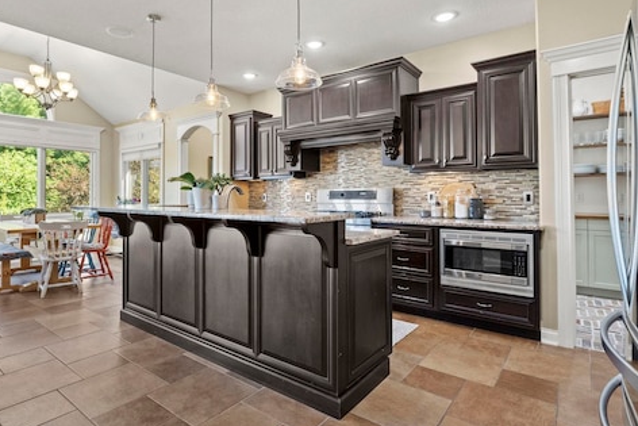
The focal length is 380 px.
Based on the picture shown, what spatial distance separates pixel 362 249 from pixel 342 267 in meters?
0.23

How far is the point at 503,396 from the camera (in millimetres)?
2426

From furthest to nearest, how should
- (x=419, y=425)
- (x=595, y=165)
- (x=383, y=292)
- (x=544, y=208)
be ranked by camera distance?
(x=595, y=165) → (x=544, y=208) → (x=383, y=292) → (x=419, y=425)

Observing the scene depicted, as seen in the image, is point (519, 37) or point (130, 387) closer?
point (130, 387)

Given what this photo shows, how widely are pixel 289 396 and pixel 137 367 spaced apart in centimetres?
113

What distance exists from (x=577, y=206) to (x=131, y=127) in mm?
7716

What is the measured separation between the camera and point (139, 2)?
3.06 metres

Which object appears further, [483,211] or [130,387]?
[483,211]

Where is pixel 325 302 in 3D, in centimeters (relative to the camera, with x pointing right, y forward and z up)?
(2, 219, -50)

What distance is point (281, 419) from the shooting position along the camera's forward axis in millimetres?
2092

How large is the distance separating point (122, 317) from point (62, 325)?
1.70ft

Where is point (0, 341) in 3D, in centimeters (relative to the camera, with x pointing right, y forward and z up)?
(-262, 295, -105)

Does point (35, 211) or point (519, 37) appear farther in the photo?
point (35, 211)

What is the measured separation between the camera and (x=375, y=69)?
420 centimetres

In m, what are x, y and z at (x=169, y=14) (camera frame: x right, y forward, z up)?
(-1.39, 3.31, 1.85)

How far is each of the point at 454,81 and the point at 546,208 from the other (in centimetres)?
174

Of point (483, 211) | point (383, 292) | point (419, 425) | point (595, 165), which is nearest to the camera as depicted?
point (419, 425)

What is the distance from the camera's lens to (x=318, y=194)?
5.20 m

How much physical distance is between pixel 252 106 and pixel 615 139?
542cm

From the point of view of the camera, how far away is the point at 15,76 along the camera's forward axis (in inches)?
248

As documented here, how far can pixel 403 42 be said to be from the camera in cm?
418

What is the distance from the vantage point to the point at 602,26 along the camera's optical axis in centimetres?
302

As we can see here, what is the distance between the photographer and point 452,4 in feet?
11.0
